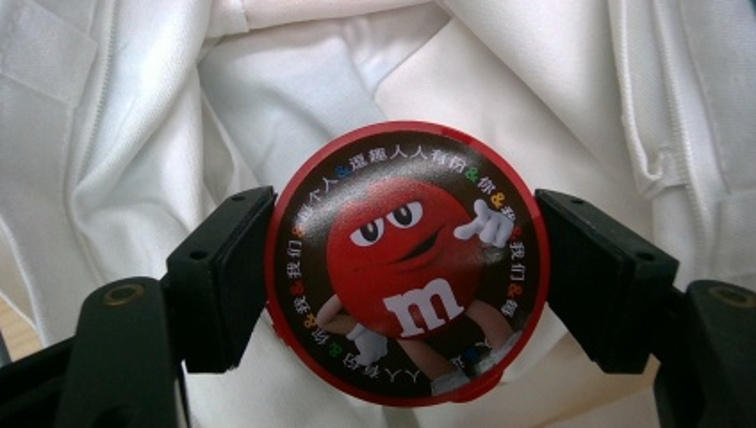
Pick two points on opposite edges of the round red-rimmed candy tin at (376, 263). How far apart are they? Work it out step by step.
Real span ≈ 5.9 cm
Edge pixels: (266, 263), (548, 263)
Apparent span = 548 - 266 = 282 px
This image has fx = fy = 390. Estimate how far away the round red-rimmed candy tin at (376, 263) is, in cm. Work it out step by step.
Distance = focal length * real span / apparent span = 390 * 5.9 / 282 = 8.2 cm
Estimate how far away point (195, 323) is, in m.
0.067
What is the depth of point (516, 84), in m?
0.180
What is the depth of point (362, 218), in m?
0.079
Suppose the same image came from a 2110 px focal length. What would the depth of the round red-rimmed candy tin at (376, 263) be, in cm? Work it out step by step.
Distance = focal length * real span / apparent span = 2110 * 5.9 / 282 = 44.1 cm
